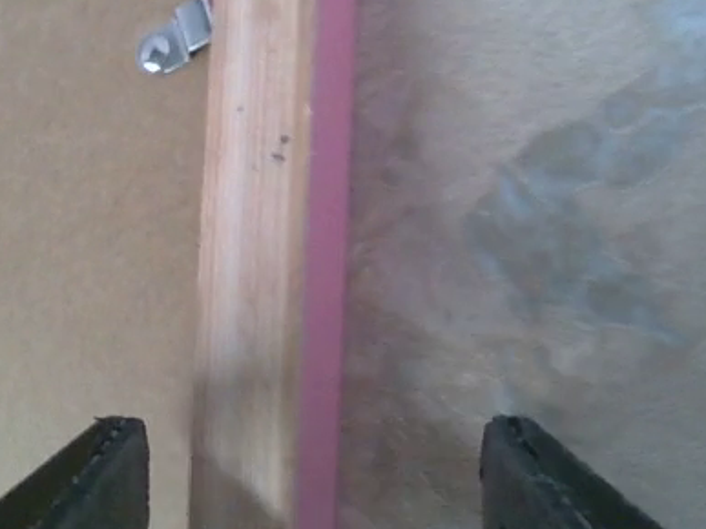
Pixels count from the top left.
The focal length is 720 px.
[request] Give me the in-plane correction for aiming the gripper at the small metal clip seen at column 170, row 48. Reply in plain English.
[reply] 26 mm left and 42 mm up.
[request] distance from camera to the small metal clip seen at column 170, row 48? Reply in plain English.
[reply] Maybe 126 mm.
